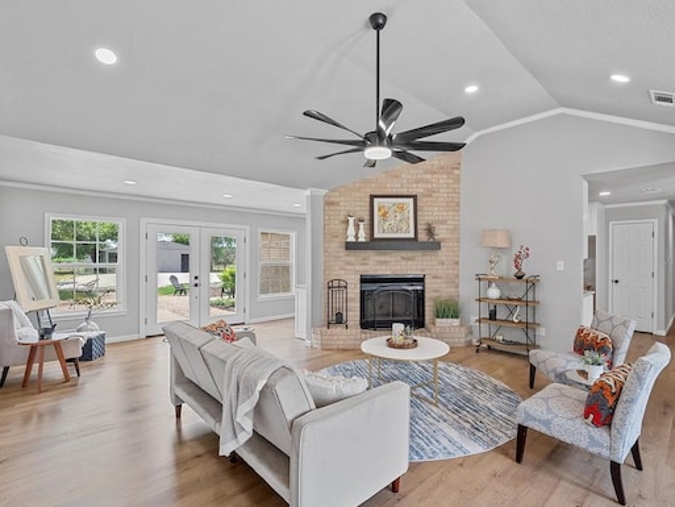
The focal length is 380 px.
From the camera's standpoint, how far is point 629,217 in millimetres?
6432

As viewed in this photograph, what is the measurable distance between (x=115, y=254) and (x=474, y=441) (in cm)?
597

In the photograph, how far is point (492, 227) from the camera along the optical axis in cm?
533

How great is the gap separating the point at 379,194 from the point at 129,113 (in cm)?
348

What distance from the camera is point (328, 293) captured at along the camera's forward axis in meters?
5.95

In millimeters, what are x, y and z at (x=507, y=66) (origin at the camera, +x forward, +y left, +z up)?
(3422, -1584, 1736)

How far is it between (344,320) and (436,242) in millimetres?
1872

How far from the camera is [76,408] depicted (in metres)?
3.50

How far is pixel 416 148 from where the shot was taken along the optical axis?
9.21 feet

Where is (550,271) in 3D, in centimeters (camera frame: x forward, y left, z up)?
(475, -282, -24)

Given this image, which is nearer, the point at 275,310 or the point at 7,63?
the point at 7,63

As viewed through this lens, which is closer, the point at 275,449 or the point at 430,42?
the point at 275,449

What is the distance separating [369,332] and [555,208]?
10.0 feet

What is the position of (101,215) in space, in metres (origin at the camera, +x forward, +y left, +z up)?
(6.13, 3.61, 0.58)

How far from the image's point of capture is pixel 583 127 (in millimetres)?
4389

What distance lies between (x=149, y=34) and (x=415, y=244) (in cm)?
409

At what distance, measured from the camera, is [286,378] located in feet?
5.88

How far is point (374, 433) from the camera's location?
192cm

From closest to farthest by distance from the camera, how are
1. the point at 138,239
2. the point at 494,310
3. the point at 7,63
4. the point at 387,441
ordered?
the point at 387,441 → the point at 7,63 → the point at 494,310 → the point at 138,239

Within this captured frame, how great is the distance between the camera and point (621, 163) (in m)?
4.08

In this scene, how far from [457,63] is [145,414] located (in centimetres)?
411

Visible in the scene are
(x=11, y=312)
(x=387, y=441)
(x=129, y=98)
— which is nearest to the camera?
(x=387, y=441)

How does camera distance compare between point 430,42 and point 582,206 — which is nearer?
point 430,42
